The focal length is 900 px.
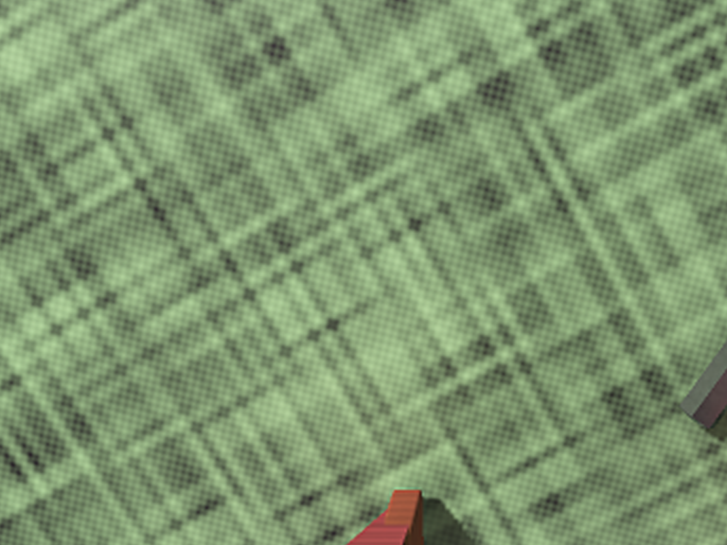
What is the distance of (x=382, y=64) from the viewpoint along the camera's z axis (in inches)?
5.59

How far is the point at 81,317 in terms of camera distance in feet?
0.520

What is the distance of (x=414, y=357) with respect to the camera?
0.490ft

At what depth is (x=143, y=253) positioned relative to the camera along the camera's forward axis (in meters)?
0.155

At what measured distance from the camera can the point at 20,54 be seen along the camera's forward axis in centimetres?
15.2

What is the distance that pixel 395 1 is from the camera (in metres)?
0.140

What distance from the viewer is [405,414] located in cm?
15.1

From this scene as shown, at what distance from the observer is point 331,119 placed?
14.5cm

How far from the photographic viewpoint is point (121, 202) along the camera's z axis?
15.4cm
